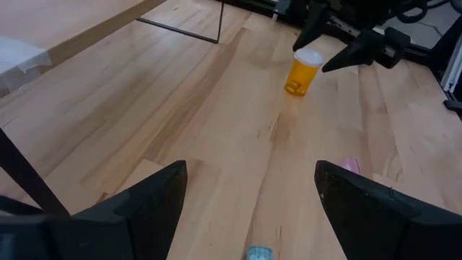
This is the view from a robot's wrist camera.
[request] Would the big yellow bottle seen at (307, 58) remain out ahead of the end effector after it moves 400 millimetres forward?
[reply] no
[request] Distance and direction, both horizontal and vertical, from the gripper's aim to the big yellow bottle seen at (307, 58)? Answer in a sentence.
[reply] Correction is 106 millimetres to the right and 40 millimetres up.
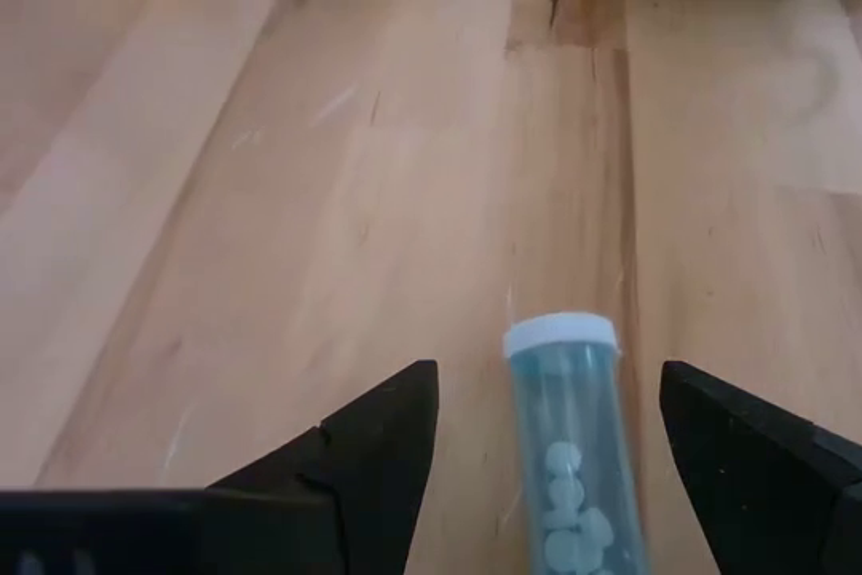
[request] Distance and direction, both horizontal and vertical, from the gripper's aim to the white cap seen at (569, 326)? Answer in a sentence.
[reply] Correction is 3 millimetres to the right and 9 millimetres up.
